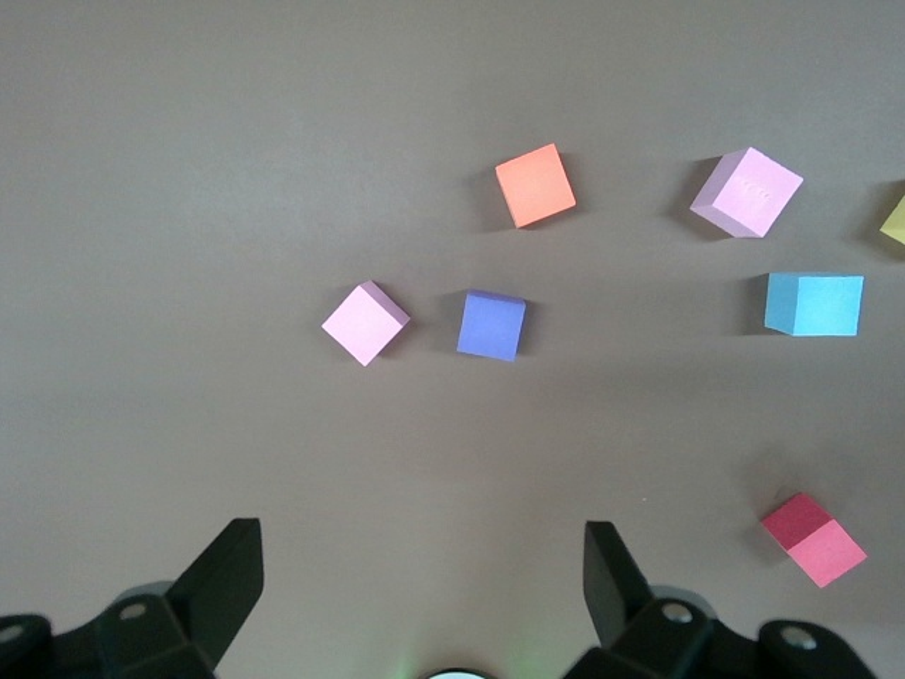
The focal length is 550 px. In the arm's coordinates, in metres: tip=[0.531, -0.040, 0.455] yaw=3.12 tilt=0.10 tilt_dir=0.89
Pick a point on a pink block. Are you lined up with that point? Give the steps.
Pink block: at (366, 323)
Where the gripper would land: (470, 342)
Offset right in the image ≈ -0.105 m
Offset up in the image ≈ 0.021 m
Image right, in the arm's axes = (cos(yaw), sin(yaw)) = (cos(3.12), sin(3.12)) = (-1.000, 0.022)
Image up, in the arm's axes = (-sin(yaw), cos(yaw)) = (-0.022, -1.000)
Move = offset right * image right + offset up * image up = -0.105 * (-1.000, 0.022) + 0.021 * (-0.022, -1.000) = (0.105, -0.023) m
New position = tip + move = (0.531, -0.040) + (0.105, -0.023) = (0.636, -0.063) m
Distance to move = sqrt(0.105^2 + (-0.023)^2) = 0.107 m
Lined up (within 0.02 m)? 0.107 >= 0.02, so no
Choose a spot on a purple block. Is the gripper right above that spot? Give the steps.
Purple block: at (491, 326)
Where the gripper would land: (470, 342)
Offset right in the image ≈ 0.022 m
Offset up in the image ≈ 0.016 m
Image right, in the arm's axes = (cos(yaw), sin(yaw)) = (cos(3.12), sin(3.12)) = (-1.000, 0.022)
Image up, in the arm's axes = (-sin(yaw), cos(yaw)) = (-0.022, -1.000)
Move = offset right * image right + offset up * image up = 0.022 * (-1.000, 0.022) + 0.016 * (-0.022, -1.000) = (-0.022, -0.016) m
New position = tip + move = (0.531, -0.040) + (-0.022, -0.016) = (0.509, -0.056) m
Distance to move = sqrt((-0.022)^2 + (-0.016)^2) = 0.027 m
Lined up (within 0.02 m)? 0.027 >= 0.02, so no
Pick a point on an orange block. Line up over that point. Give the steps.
Orange block: at (536, 186)
Where the gripper would land: (470, 342)
Offset right in the image ≈ 0.067 m
Offset up in the image ≈ 0.151 m
Image right, in the arm's axes = (cos(yaw), sin(yaw)) = (cos(3.12), sin(3.12)) = (-1.000, 0.022)
Image up, in the arm's axes = (-sin(yaw), cos(yaw)) = (-0.022, -1.000)
Move = offset right * image right + offset up * image up = 0.067 * (-1.000, 0.022) + 0.151 * (-0.022, -1.000) = (-0.070, -0.150) m
New position = tip + move = (0.531, -0.040) + (-0.070, -0.150) = (0.461, -0.190) m
Distance to move = sqrt((-0.070)^2 + (-0.150)^2) = 0.166 m
Lined up already (within 0.02 m)? 0.166 >= 0.02, so no
